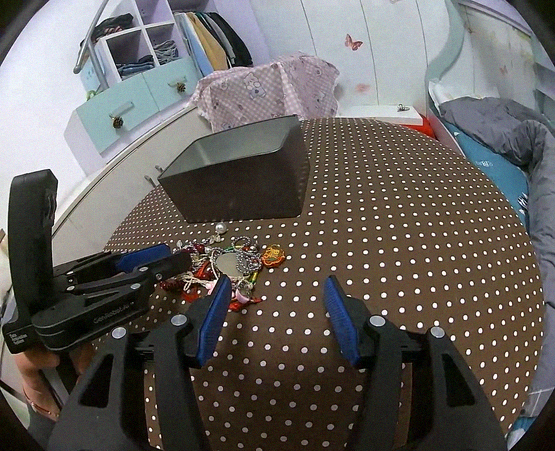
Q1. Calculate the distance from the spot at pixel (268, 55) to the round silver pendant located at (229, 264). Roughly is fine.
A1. I get 63in.

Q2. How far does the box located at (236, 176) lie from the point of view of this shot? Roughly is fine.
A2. Estimated at 7in.

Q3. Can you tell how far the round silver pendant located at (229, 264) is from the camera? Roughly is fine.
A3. It's 7in away.

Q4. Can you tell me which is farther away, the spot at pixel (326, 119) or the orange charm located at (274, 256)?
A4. the spot at pixel (326, 119)

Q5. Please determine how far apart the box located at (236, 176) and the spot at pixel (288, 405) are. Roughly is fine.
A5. It comes to 7in.

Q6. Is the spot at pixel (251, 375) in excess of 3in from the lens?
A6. yep

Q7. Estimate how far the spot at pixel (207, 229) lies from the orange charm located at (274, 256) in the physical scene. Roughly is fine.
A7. Best guess: 4in.

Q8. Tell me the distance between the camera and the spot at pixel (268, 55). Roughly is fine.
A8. Depth: 46in.

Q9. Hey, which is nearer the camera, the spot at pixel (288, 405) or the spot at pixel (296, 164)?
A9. Looks like the spot at pixel (288, 405).

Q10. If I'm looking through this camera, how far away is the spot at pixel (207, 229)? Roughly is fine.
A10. It's about 9in away.

